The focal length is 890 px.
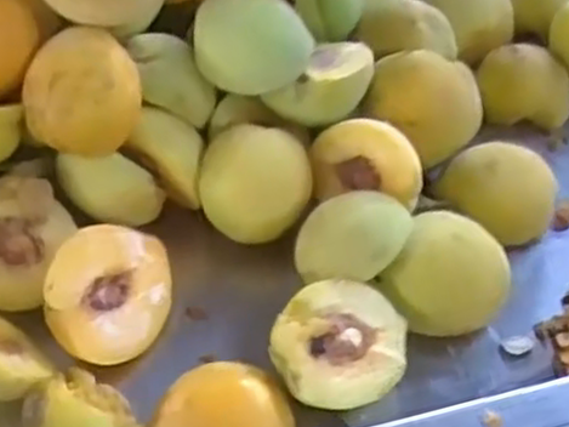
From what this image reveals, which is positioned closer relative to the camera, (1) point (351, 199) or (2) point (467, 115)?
(1) point (351, 199)

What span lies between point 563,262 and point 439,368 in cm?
9.0

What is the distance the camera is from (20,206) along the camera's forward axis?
0.431 m

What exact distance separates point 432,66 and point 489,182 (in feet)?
0.218

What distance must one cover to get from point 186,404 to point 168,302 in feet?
0.217

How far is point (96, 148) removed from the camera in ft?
1.389

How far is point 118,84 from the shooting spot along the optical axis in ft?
1.365

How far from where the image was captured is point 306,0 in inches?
19.38

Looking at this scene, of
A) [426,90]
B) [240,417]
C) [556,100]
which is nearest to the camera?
[240,417]

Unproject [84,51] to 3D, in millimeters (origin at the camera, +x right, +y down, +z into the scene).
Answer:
(-94, -75, 416)

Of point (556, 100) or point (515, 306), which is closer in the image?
point (515, 306)

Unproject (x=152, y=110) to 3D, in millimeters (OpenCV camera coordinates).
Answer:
(-66, -51, 441)

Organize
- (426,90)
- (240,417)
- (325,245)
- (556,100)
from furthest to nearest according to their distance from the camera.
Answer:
1. (556,100)
2. (426,90)
3. (325,245)
4. (240,417)

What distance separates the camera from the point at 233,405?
37.7 cm

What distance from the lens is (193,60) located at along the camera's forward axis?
0.452m

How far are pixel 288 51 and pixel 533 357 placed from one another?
0.620 ft

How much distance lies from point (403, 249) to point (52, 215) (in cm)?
17.2

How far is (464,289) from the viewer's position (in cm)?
41.0

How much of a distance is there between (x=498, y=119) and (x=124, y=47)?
22.0cm

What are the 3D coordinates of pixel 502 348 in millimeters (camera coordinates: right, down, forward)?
(103, 64, 421)

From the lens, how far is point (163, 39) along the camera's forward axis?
1.470 feet

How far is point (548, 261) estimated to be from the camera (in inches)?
17.90
